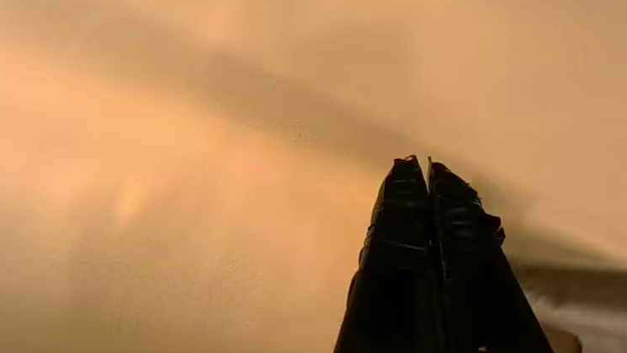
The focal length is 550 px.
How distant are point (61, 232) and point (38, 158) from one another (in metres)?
0.050

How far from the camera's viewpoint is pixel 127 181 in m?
0.393

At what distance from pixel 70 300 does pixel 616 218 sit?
0.401 metres

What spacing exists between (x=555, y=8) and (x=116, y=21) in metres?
0.308

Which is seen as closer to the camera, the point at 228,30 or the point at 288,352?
the point at 228,30

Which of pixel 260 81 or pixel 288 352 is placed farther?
pixel 288 352

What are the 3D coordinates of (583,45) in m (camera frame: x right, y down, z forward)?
(0.211, -0.103, 0.409)

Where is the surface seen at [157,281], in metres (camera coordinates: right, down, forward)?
(-0.110, 0.075, 0.398)

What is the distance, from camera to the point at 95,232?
15.19 inches

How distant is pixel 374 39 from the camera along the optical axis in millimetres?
337

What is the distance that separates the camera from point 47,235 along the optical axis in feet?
1.229

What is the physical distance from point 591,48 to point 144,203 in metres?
0.357

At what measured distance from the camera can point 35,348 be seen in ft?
1.194

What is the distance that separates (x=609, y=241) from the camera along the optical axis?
0.395 metres

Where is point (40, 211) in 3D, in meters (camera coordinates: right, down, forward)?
(-0.177, 0.024, 0.374)

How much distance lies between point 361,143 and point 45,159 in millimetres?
208

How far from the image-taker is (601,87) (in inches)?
16.21

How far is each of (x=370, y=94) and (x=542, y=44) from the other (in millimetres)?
155

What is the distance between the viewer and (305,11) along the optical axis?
12.64 inches

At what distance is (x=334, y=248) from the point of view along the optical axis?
446 millimetres
